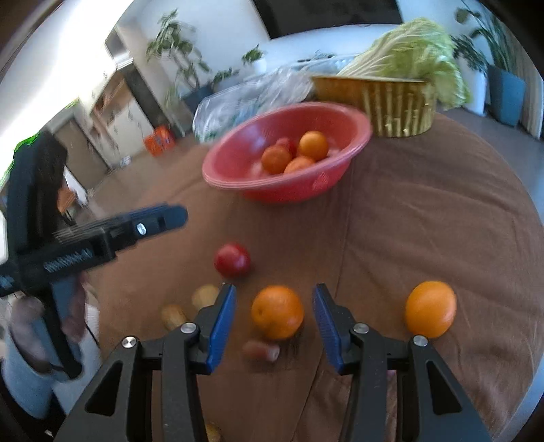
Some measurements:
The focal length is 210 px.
Question: Find the true width of the tomato at column 231, row 261. Measure in cm. Just the number.
Answer: 3.1

Question: From the camera's point of view, which is nearer: the tomato at column 231, row 261 or the bowl at column 231, row 166?
Answer: tomato

Question: Say how far the bowl at column 231, row 166 is from the tomato at column 231, row 261. Measure in cm. Just the number.
Answer: 13.9

